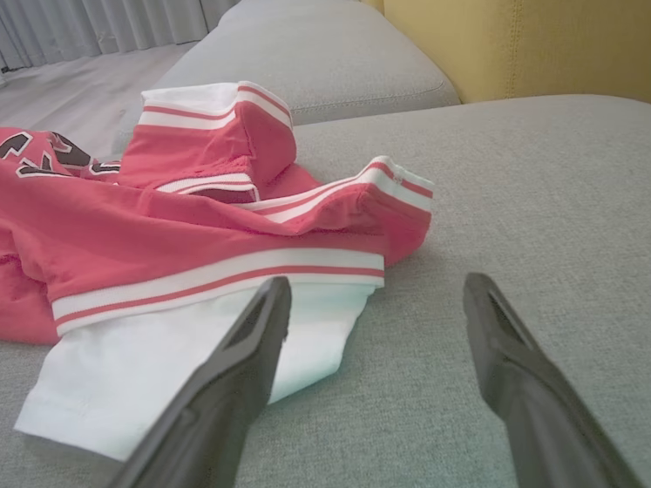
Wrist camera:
Prompt: Could you check if pixel 15,383 is closer to the camera than 500mm? Yes or no?
Response: Yes.

Prompt: If I drew a straight line from pixel 122,84 to pixel 44,151, how long would it be? Reply in plain English.
Response: I'd say 2633mm.

Prompt: Depth order question: does pixel 283,471 come after pixel 44,151 going away from the camera? Yes or no?
Response: No.

Prompt: pixel 270,232 vs pixel 122,84, which is further away
Reply in plain English.
Response: Probably pixel 122,84.

Prompt: Looking at this photo, what's the depth of pixel 73,277? Reply in plain English.
Response: The depth is 228mm.

Prompt: What's the camera depth reading for pixel 354,438? Reply in plain English.
Response: 167mm, roughly.

Prompt: How far from pixel 354,438 is pixel 270,232? Reply in plain English.
Response: Roughly 100mm.

Prompt: Next, the distance between pixel 283,471 and pixel 73,277. Reply in plain English.
Response: Close to 146mm.

